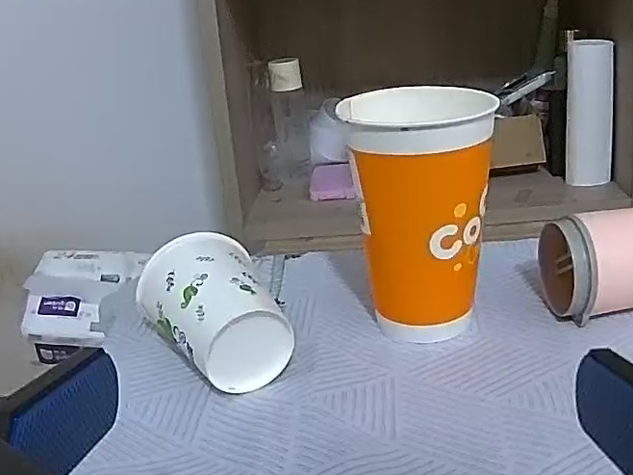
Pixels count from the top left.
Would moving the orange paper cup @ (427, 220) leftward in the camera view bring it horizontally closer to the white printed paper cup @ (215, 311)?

yes

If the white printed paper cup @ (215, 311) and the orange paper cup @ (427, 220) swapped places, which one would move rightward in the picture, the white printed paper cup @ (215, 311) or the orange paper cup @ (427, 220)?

the white printed paper cup

